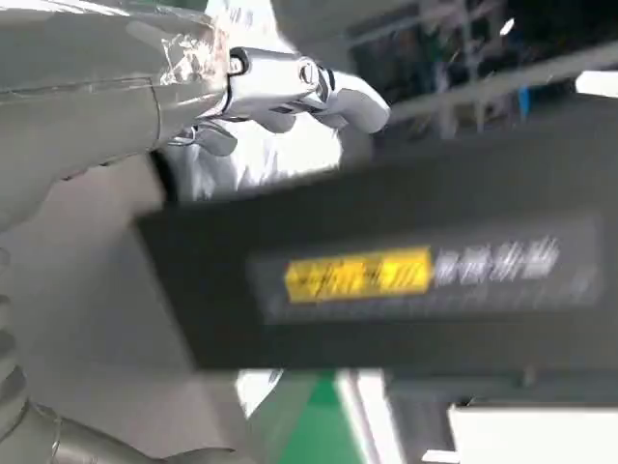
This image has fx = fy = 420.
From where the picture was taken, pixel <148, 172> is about 38 cm away.
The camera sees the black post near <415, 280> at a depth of 29 cm.
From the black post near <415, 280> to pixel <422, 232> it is 4 cm.
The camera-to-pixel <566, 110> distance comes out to 23 cm.
